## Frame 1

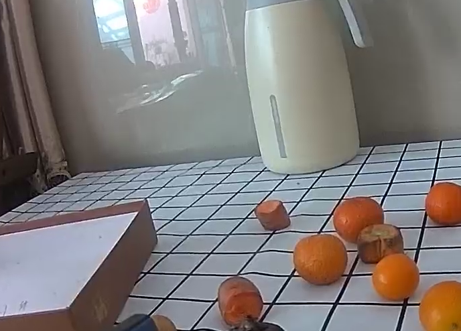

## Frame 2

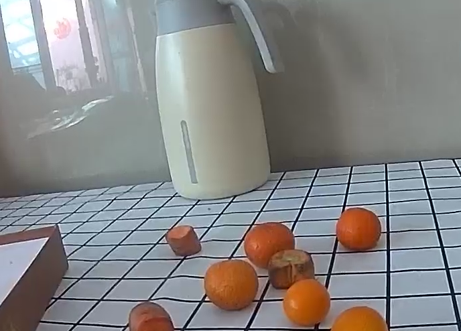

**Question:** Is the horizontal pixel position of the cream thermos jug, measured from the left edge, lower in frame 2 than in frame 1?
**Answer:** yes

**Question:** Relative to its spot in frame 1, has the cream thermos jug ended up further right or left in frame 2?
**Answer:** left

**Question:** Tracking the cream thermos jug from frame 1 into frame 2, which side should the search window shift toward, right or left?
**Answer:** left

